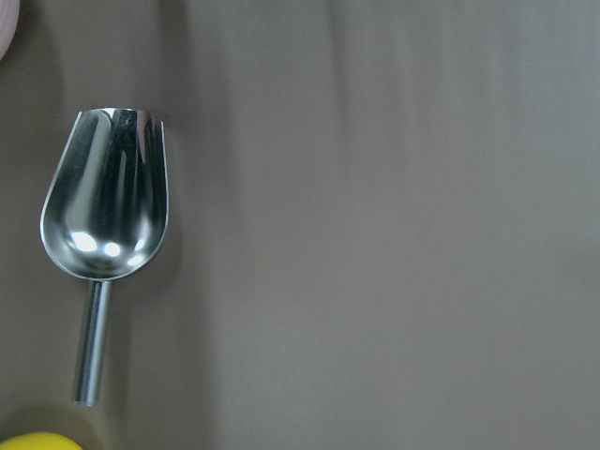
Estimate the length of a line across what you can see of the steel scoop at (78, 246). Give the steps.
Physical span ≈ 7.9 cm
Edge pixels: (40, 233), (139, 268)
Span in pixels = √((139 - 40)² + (268 - 233)²) = 105 px
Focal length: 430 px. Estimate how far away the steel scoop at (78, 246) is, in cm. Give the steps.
Distance from the camera = focal length · physical span / span in pixels = 430 · 7.9 / 105 = 32.4 cm
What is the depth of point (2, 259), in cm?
37.6
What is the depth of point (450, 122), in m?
0.39
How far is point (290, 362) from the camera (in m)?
0.39
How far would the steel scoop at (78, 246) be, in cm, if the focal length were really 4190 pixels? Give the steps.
Distance from the camera = focal length · physical span / span in pixels = 4190 · 7.9 / 105 = 315.2 cm
